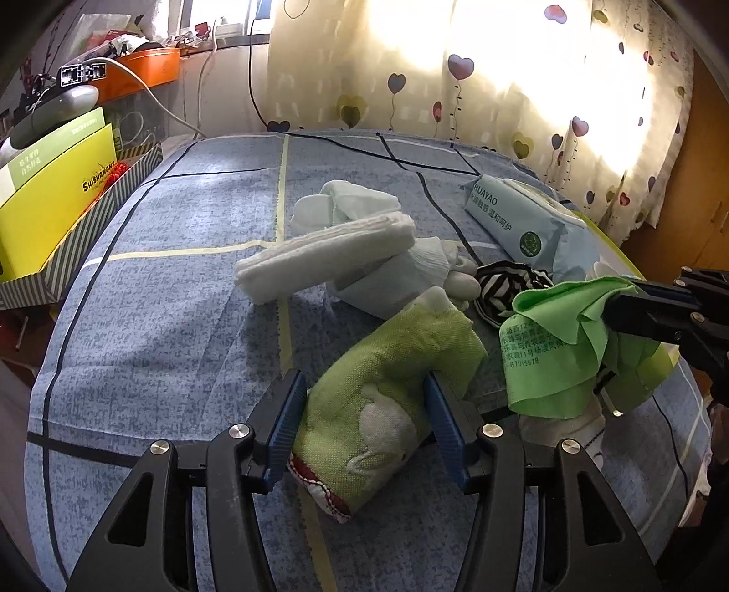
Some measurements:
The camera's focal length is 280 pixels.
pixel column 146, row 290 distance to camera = 0.152m
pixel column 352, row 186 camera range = 0.200m
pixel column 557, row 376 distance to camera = 0.100m
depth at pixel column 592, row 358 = 0.094m
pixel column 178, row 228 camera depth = 0.200m
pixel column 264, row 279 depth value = 0.143m
